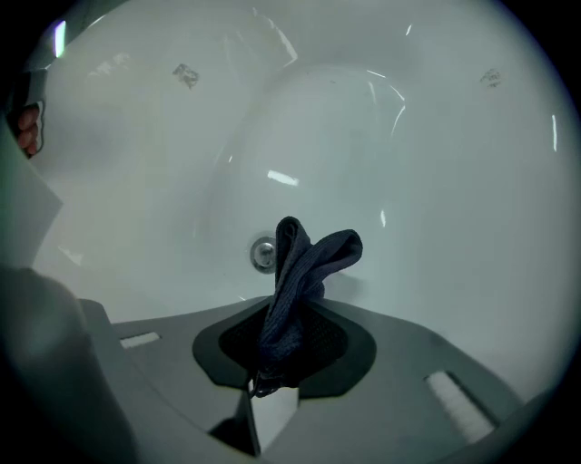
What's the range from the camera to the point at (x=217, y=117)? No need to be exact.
about 24 cm
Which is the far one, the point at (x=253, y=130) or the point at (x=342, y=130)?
the point at (x=253, y=130)
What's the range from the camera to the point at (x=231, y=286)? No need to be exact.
about 22 cm
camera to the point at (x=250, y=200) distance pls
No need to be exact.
about 26 cm
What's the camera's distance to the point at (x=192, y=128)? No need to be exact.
about 20 cm
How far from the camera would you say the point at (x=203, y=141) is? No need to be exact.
about 23 cm
